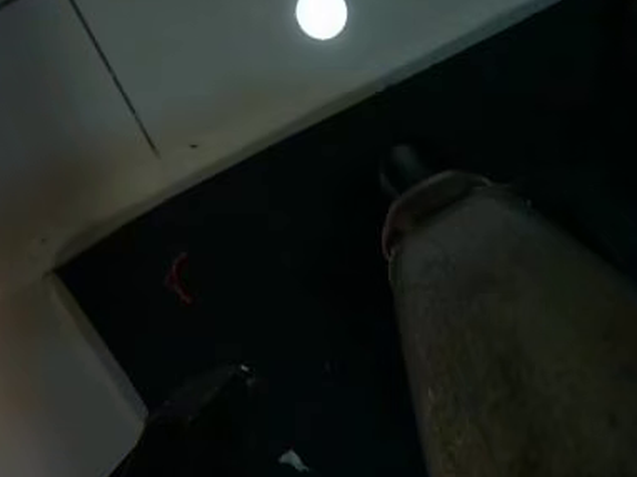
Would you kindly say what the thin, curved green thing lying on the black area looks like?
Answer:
It's red, not green, like a bit of string.
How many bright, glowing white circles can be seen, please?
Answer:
Just one.
depth of the spot seen at (275, 331)
Use inches. Leave out the unit.
Answer:
27.4
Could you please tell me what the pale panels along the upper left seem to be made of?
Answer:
They look like smooth plastic or painted board, though the dim light makes it hard to be sure.
Distance of point (305, 24) from the lens, in inches? Leave out the unit.
Answer:
25.4
Depth estimate for point (64, 359), please. Use inches. Leave out the unit.
Answer:
29.3
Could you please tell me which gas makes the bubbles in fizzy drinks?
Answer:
Carbon dioxide.
